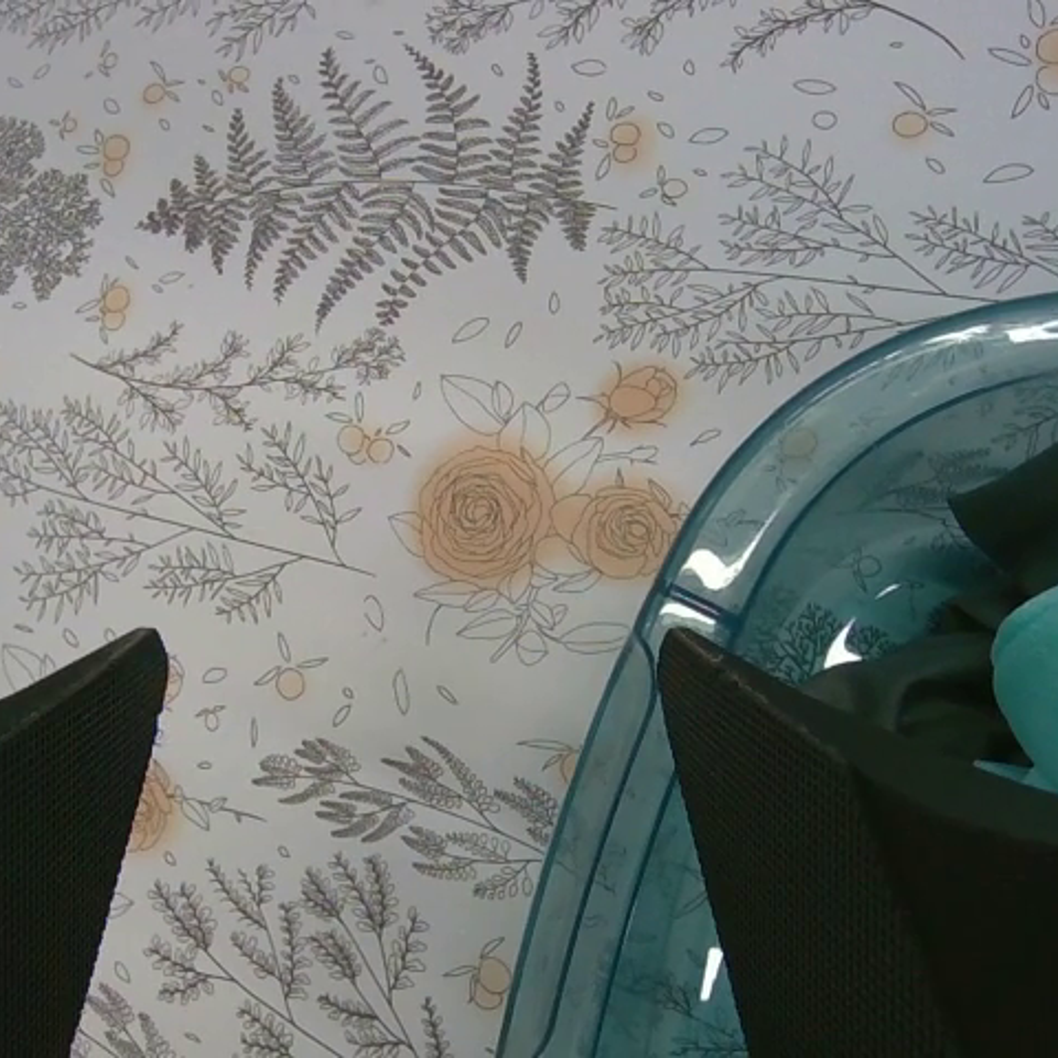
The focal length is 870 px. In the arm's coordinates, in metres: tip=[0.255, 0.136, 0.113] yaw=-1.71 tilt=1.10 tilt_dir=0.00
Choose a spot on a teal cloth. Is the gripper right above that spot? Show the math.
Teal cloth: pixel (1056, 655)
Where the gripper would land: (509, 677)
Gap right in the image ≈ 0.104 m
Gap up in the image ≈ -0.002 m
Image right, in the arm's axes = (cos(yaw), sin(yaw)) = (cos(-1.71), sin(-1.71)) = (-0.139, -0.990)
Image up, in the arm's axes = (-sin(yaw), cos(yaw)) = (0.990, -0.139)
Move = gap right × image right + gap up × image up = 0.104 × (-0.139, -0.990) + (-0.002) × (0.990, -0.139) = (-0.016, -0.103) m
Goal = tip + move = (0.255, 0.136) + (-0.016, -0.103) = (0.239, 0.033) m
Length of the move = √((-0.016)² + (-0.103)²) = 0.104 m
Lined up (within 0.02 m)? 0.104 ≥ 0.02, so no
